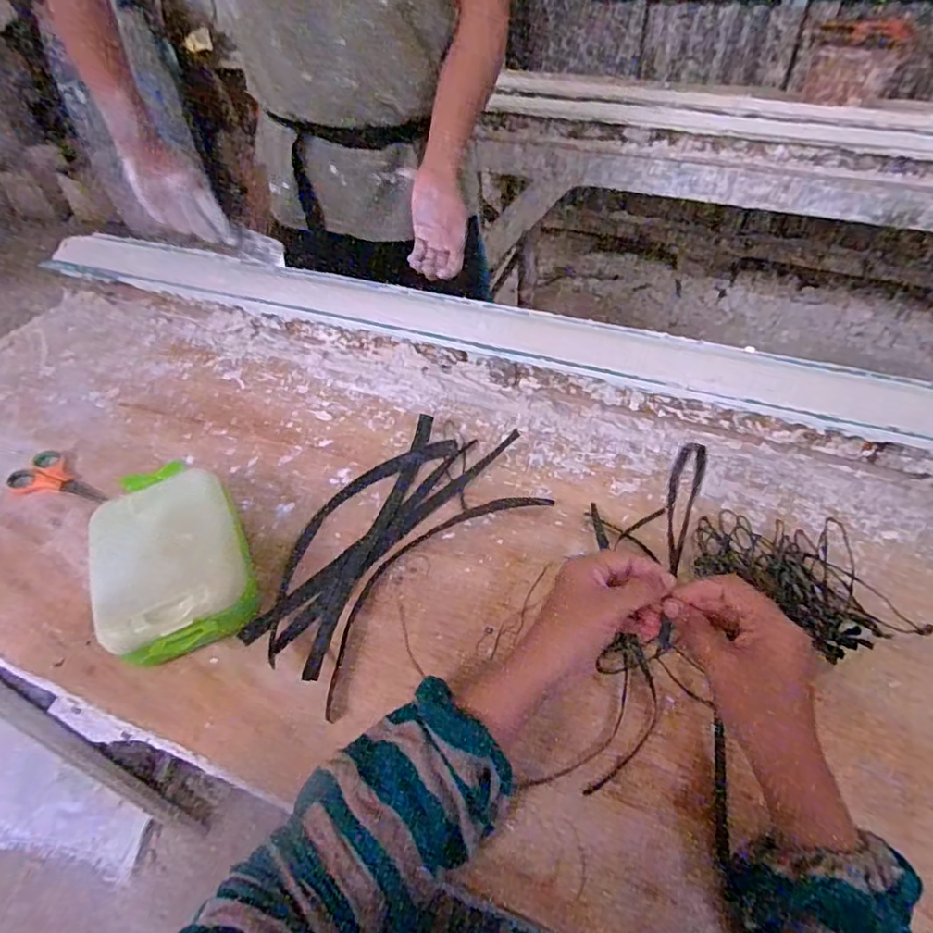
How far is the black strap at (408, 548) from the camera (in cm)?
52.7
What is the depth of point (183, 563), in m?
0.480
